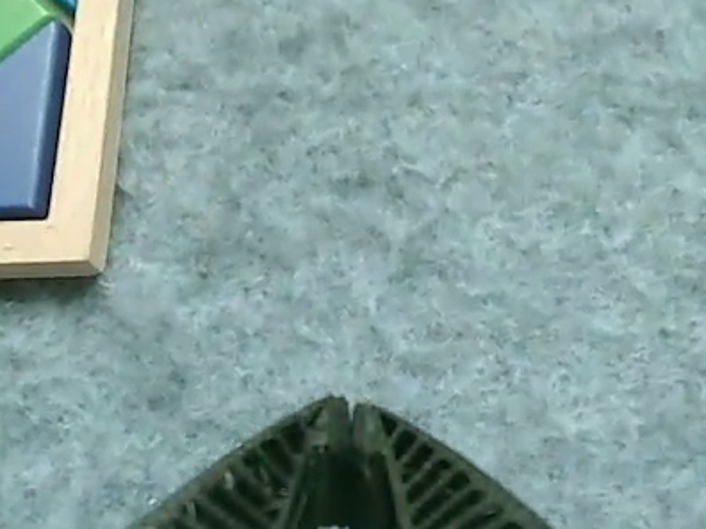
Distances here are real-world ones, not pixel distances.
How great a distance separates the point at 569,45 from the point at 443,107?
34mm

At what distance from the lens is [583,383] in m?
0.156

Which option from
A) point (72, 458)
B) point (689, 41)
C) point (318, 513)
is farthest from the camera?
point (689, 41)

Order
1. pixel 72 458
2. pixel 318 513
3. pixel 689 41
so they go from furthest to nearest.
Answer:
1. pixel 689 41
2. pixel 72 458
3. pixel 318 513

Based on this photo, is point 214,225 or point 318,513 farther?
point 214,225

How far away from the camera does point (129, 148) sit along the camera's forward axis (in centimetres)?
18.2

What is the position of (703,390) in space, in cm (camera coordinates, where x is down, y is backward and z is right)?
(2.5, -15.4, 6.9)

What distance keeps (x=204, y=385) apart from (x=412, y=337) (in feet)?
0.140

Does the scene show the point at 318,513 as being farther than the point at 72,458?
No

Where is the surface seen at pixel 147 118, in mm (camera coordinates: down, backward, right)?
(-33, -184, -46)

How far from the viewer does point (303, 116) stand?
0.595 ft

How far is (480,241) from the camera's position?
16.8 centimetres

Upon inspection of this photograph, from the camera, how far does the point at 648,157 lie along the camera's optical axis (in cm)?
17.3

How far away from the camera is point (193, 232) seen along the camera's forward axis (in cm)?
17.4

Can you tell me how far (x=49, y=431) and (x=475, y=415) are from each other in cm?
8.3

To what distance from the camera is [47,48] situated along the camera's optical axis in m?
0.182

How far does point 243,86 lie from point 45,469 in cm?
9.1

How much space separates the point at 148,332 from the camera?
0.167 metres

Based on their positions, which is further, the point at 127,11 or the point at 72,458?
the point at 127,11

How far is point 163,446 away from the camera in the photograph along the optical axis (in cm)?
15.8

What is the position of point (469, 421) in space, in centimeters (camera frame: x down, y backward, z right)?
(3.1, -15.5, 2.3)

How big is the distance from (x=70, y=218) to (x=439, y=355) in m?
0.080

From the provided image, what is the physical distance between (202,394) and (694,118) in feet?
0.398
